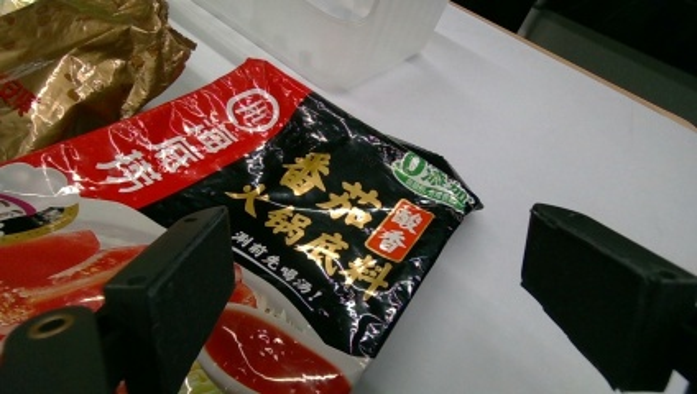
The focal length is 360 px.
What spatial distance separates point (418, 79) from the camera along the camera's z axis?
0.289 meters

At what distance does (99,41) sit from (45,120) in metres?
0.044

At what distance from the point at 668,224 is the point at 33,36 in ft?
1.234

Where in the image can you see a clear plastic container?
(346, 33)

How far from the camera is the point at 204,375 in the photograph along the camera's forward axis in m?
0.097

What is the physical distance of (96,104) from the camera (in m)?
0.150

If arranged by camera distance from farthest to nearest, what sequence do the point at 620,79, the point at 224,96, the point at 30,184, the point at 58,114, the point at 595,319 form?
the point at 620,79 > the point at 224,96 > the point at 58,114 > the point at 30,184 > the point at 595,319

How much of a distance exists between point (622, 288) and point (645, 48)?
1987mm

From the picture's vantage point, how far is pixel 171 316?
0.062m

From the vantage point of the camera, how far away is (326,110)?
0.185 meters

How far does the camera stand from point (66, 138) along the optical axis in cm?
14.3

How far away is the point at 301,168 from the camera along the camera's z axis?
0.164 metres

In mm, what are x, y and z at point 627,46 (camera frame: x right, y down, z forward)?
(1089, -586, 1382)

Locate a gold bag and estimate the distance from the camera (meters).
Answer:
(73, 68), 0.154 meters

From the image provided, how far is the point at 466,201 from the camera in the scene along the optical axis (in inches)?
6.54

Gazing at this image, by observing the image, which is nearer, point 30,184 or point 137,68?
point 30,184

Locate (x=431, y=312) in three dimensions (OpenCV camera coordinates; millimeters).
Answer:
(38, 52, 160)

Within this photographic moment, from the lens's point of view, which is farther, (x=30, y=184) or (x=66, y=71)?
(x=66, y=71)

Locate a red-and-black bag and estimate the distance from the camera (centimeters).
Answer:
[314, 222], 15.0 centimeters

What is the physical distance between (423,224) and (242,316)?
3.23 inches
